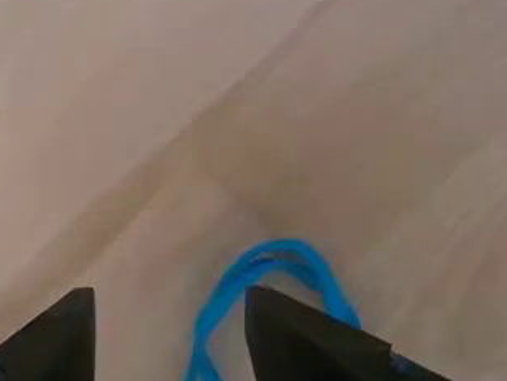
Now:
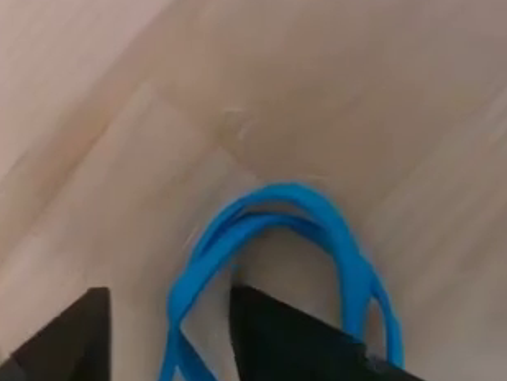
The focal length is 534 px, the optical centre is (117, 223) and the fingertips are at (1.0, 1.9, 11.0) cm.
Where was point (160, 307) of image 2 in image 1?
[188, 332]
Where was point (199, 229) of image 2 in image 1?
[221, 271]
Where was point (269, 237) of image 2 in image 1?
[275, 279]
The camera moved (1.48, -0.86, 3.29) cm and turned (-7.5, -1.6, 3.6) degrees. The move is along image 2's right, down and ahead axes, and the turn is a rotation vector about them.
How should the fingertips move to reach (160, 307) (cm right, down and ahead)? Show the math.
In image 1: (188, 332)
Lens distortion: small
Without the rotation = (188, 332) rotated by (7.5, 1.6, -3.6) degrees = (206, 256)
Shift in y = 256 - 307 = -51 px
Pixels from centre = 256 - 223 = 33 px
Depth = (focal length * move down - pixels from centre * move ahead) / shift = (534 * (-0.86) - 33 * 3.29) / (-51) = (-459.24 - 108.57) / (-51) = -567.81 / (-51) = 11.1 cm
Right of the camera = (x - centre x) * depth / focal length = (160 - 117) * 11.1 / 534 = 0.9 cm
Down from the camera = (y - centre y) * depth / focal length = (307 - 223) * 11.1 / 534 = 1.7 cm
Offset = (right, down, depth) - fingertips = (0.9, 1.7, 11.1) - (1.0, 1.9, 11.0) = (-0.1, -0.2, 0.1) cm
Between the fingers? yes
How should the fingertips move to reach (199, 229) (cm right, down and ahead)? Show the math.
In image 1: (221, 271)
Lens distortion: small
Without the rotation = (221, 271) rotated by (7.5, 1.6, -3.6) degrees = (237, 194)
Shift in x = 237 - 199 = 38 px
Pixels from centre = 237 - 117 = 120 px
Depth = (focal length * move right - pixels from centre * move ahead) / shift = (534 * 1.48 - 120 * 3.29) / 38 = (790.32 - 394.8) / 38 = 395.52 / 38 = 10.4 cm
Right of the camera = (x - centre x) * depth / focal length = (199 - 117) * 10.4 / 534 = 1.6 cm
Down from the camera = (y - centre y) * depth / focal length = (229 - 223) * 10.4 / 534 = 0.1 cm
Offset = (right, down, depth) - fingertips = (1.6, 0.1, 10.4) - (1.0, 1.9, 11.0) = (0.6, -1.8, -0.6) cm
Between the fingers? no
